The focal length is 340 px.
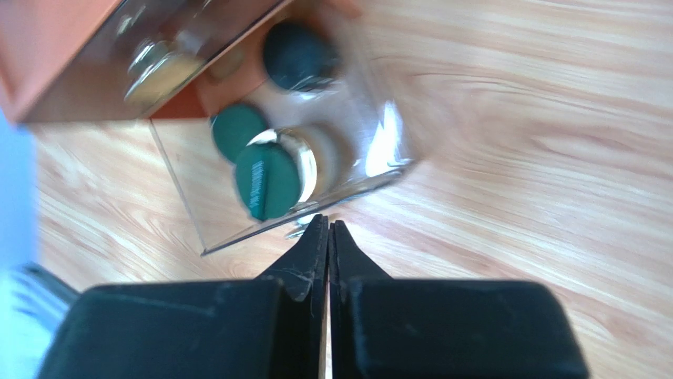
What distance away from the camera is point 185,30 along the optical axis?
163mm

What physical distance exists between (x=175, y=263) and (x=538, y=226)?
35.1cm

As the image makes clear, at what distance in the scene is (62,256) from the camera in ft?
1.578

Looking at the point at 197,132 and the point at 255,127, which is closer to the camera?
the point at 255,127

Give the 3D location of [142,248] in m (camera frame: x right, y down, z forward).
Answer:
(-0.223, 0.071, 0.397)

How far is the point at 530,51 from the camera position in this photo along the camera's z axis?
0.197 meters

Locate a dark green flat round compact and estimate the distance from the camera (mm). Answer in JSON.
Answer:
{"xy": [237, 130], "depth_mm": 287}

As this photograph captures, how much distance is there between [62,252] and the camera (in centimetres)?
47.9

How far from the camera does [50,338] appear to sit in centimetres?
53.3

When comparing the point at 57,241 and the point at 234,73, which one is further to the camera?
the point at 57,241

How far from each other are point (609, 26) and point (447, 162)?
11.1 cm

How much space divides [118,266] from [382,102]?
1.283 ft

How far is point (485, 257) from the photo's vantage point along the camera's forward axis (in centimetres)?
23.1

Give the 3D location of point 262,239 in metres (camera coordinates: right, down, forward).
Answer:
(-0.065, 0.047, 0.314)

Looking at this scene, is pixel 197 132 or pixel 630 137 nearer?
pixel 630 137

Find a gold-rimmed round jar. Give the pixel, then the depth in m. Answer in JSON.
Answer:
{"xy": [276, 176], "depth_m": 0.216}

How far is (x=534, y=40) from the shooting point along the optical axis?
19.5 cm

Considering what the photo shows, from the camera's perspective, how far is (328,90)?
25.8 cm

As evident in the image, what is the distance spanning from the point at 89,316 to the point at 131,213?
41.8 cm

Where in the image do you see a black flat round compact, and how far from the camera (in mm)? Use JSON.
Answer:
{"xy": [299, 53], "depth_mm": 226}
